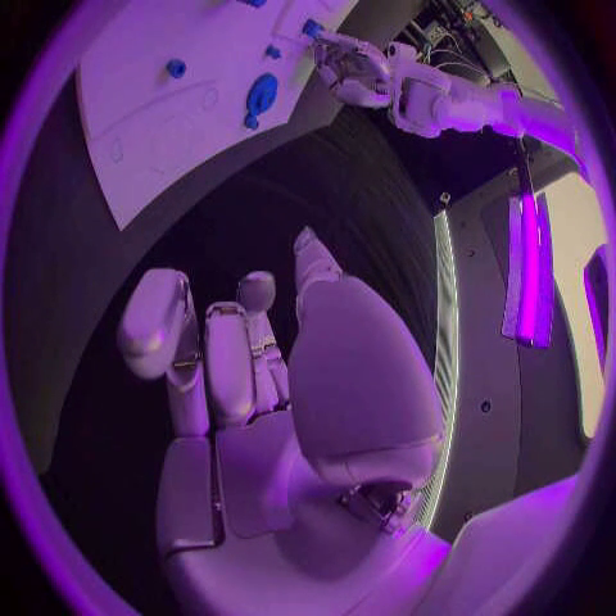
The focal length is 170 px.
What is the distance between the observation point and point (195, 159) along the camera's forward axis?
0.633 feet

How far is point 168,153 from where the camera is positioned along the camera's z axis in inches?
5.52
